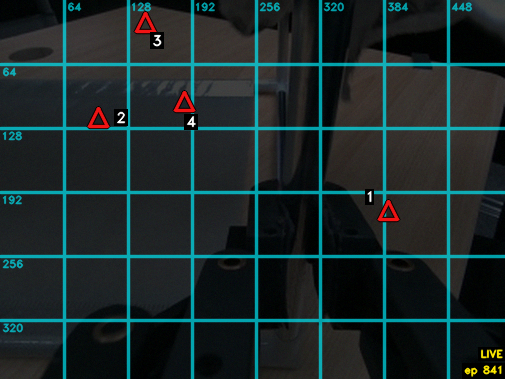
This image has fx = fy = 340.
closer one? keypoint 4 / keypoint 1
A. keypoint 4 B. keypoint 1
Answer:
B. keypoint 1
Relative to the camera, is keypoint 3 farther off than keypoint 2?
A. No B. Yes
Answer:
B. Yes
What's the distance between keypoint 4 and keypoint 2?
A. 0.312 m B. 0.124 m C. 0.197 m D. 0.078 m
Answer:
D. 0.078 m
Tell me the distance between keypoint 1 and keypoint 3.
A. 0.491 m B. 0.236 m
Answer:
A. 0.491 m
